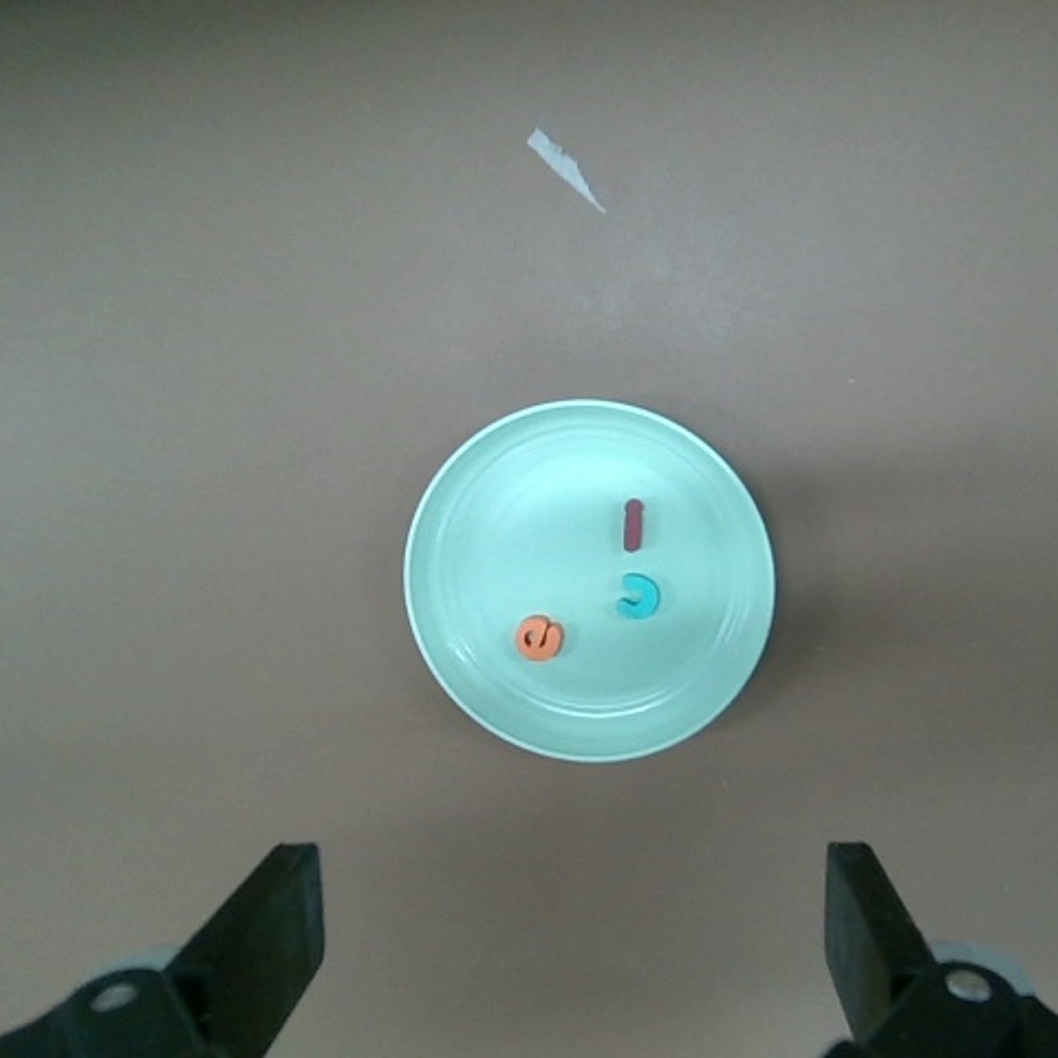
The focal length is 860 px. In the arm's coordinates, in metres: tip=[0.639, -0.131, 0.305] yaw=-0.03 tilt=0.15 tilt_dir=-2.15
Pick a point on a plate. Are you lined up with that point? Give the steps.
Plate: pixel (519, 541)
Spot straight below the gripper: (656, 529)
Error right in the image ≈ -0.076 m
Error up in the image ≈ -0.006 m
Image right, in the arm's axes = (cos(yaw), sin(yaw)) = (cos(-0.03), sin(-0.03)) = (1.000, -0.030)
Image up, in the arm's axes = (-sin(yaw), cos(yaw)) = (0.030, 1.000)
Move = error right * image right + error up * image up = -0.076 * (1.000, -0.030) + (-0.006) * (0.030, 1.000) = (-0.076, -0.004) m
New position = tip + move = (0.639, -0.131) + (-0.076, -0.004) = (0.563, -0.135) m
Distance to move = sqrt((-0.076)^2 + (-0.004)^2) = 0.076 m
Lined up (within 0.02 m)? 0.076 >= 0.02, so no
